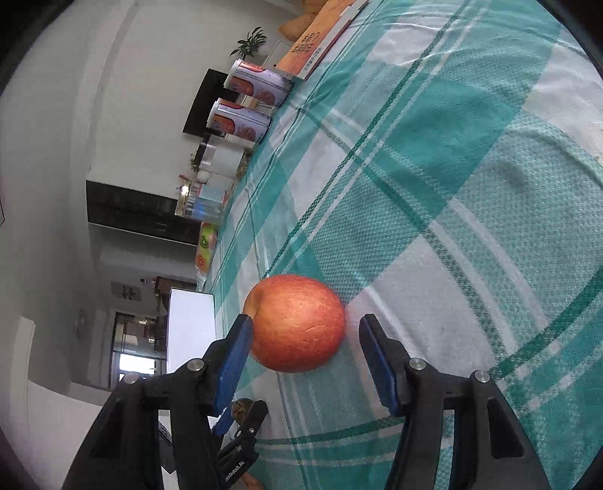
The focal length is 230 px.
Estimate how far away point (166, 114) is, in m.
2.02
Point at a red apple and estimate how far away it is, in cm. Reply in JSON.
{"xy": [298, 315], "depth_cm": 12.7}
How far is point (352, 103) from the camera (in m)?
0.18
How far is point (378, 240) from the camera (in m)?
0.14
